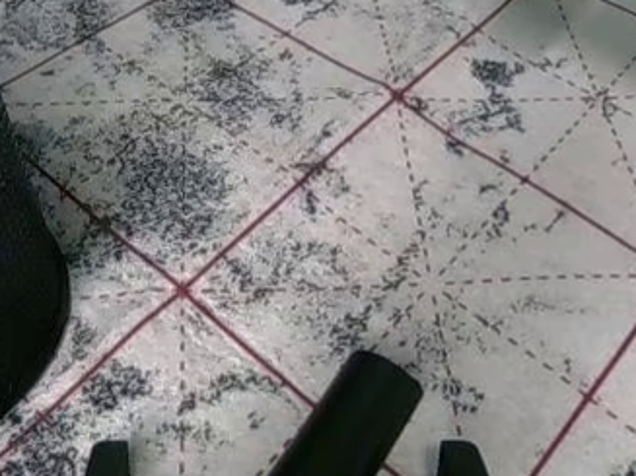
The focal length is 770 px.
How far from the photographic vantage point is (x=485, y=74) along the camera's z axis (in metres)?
0.27

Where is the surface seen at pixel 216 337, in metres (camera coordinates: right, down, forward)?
(-0.027, 0.026, 0.204)

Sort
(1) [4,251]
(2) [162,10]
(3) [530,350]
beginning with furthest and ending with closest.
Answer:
(2) [162,10] > (3) [530,350] > (1) [4,251]

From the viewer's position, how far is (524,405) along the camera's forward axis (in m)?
0.20

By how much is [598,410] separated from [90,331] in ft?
0.44

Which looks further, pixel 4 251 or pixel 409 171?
pixel 409 171

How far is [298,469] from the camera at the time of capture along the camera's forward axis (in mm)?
172

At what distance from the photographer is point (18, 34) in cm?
26.2

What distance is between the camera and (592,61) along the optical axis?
27.6 cm

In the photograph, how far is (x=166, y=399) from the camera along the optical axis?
194 millimetres

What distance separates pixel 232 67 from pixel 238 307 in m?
0.09

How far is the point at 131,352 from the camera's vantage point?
19.9 centimetres

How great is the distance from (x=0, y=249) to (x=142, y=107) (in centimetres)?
10.0

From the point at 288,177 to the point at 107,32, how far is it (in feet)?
0.30

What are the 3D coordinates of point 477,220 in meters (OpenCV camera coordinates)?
(0.047, -0.005, 0.233)

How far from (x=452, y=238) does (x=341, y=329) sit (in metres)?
0.04

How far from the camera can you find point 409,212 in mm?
232

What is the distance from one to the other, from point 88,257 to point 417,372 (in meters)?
0.10

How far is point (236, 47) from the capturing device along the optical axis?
0.27m

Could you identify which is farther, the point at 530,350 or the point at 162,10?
the point at 162,10

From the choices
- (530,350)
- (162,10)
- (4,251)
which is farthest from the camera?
(162,10)

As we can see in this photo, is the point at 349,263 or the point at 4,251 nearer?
the point at 4,251

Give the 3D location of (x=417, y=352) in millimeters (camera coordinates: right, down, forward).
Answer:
(26, 30, 207)
